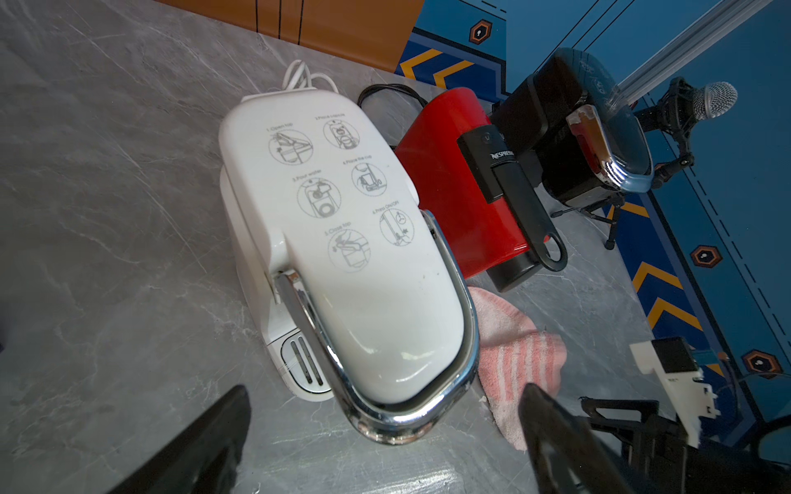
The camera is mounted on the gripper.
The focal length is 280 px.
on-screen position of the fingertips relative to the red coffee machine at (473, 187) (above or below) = below
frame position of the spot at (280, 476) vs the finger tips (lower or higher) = lower
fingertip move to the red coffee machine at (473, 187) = right 8.7 centimeters, up 0.9 centimeters, forward 20.7 centimeters
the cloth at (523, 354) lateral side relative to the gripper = right
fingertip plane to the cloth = 22.4 centimeters
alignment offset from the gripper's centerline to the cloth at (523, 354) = right 19.6 centimeters, down 22.5 centimeters
